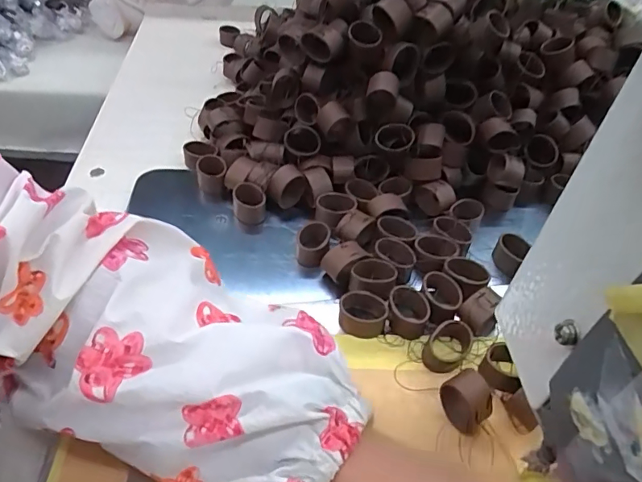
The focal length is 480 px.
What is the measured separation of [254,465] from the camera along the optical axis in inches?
8.38

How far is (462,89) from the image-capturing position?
420mm

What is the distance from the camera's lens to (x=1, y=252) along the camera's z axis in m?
0.209

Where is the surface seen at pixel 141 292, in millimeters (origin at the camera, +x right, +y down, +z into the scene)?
(-88, 25, 235)

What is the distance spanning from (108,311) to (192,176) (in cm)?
21.7

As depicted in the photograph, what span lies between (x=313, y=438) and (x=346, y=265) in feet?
0.502

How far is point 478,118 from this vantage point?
0.428 meters

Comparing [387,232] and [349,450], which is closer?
[349,450]

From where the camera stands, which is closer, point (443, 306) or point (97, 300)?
point (97, 300)

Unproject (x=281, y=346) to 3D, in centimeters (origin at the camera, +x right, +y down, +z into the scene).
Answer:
(-1.9, 5.0, 22.7)

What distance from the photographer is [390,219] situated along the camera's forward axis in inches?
14.71

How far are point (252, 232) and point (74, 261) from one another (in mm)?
159

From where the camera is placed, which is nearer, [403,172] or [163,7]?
[403,172]

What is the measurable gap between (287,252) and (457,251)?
12.6cm

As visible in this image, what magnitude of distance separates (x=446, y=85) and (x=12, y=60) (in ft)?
1.849

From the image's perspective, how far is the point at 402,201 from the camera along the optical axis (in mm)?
386

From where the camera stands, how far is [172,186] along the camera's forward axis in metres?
0.412

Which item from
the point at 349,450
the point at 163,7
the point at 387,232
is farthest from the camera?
the point at 163,7

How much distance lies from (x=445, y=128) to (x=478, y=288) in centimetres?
15.3

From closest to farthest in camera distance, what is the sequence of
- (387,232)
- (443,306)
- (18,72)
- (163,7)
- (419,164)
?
(443,306), (387,232), (419,164), (18,72), (163,7)

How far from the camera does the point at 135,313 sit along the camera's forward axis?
0.225 metres

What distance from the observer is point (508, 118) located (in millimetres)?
424

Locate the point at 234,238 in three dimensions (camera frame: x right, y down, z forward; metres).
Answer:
(-0.066, -0.002, 0.372)
